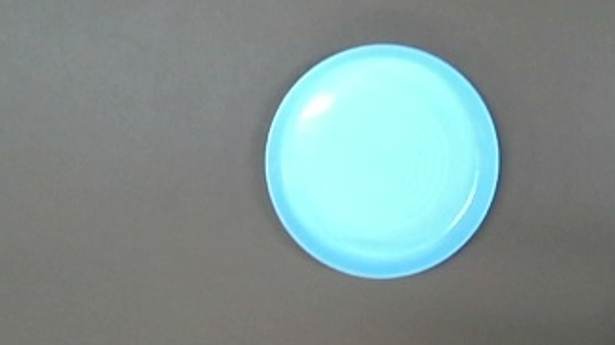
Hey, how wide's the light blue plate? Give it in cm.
18.5
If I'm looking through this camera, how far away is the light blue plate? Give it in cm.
59.3
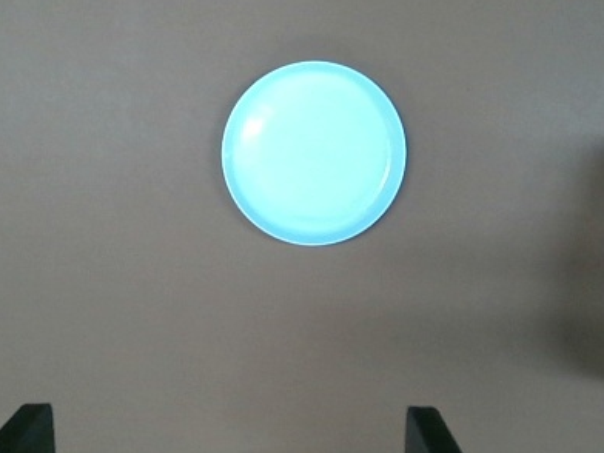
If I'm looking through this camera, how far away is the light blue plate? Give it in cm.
61.4
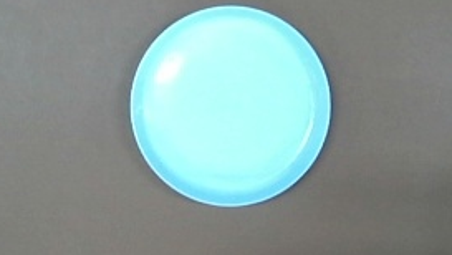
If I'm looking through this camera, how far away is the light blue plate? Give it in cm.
60.7
